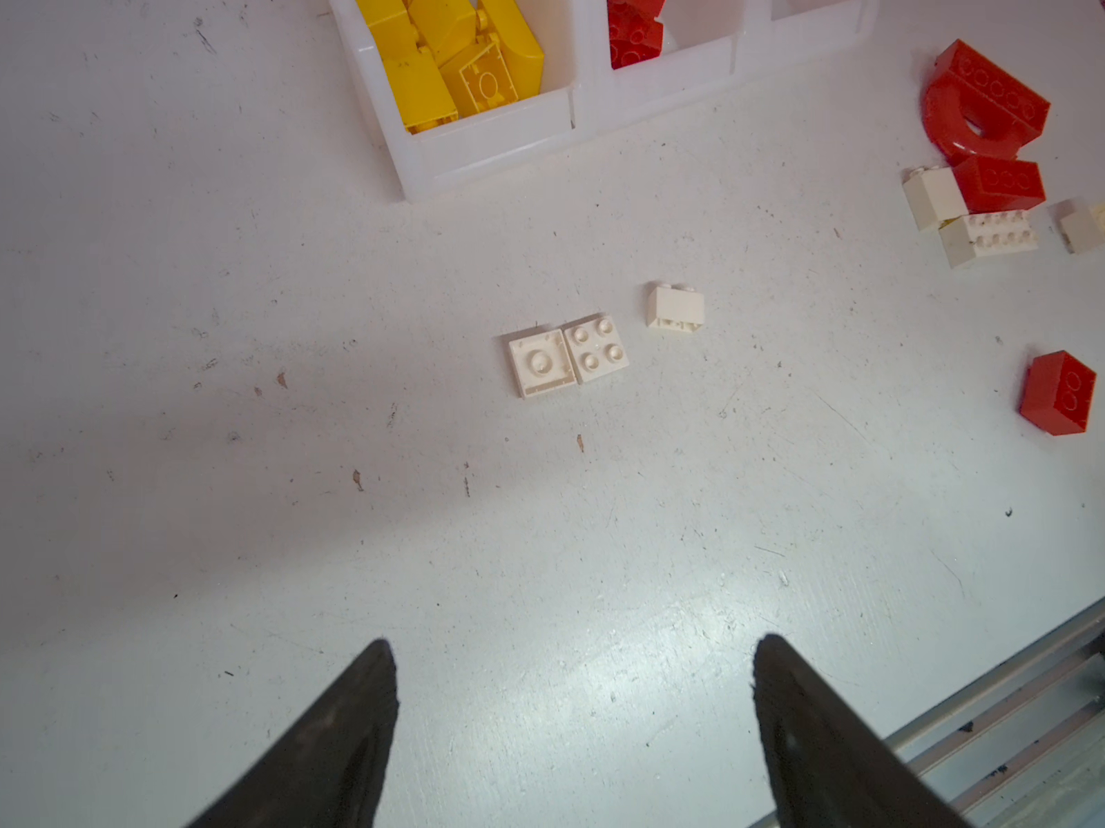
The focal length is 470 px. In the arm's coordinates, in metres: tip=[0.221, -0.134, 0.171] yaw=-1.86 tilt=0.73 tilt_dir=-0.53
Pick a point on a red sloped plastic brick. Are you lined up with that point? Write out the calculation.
Red sloped plastic brick: pixel (1059, 381)
Spot straight below the gripper: (499, 582)
Offset right in the image ≈ 0.394 m
Offset up in the image ≈ 0.119 m
Image right, in the arm's axes = (cos(yaw), sin(yaw)) = (cos(-1.86), sin(-1.86)) = (-0.285, -0.958)
Image up, in the arm's axes = (-sin(yaw), cos(yaw)) = (0.958, -0.285)
Move = offset right * image right + offset up * image up = 0.394 * (-0.285, -0.958) + 0.119 * (0.958, -0.285) = (0.002, -0.411) m
Goal = tip + move = (0.221, -0.134) + (0.002, -0.411) = (0.223, -0.545) m
Distance to move = sqrt(0.002^2 + (-0.411)^2) = 0.411 m
Lined up (within 0.02 m)? 0.411 >= 0.02, so no
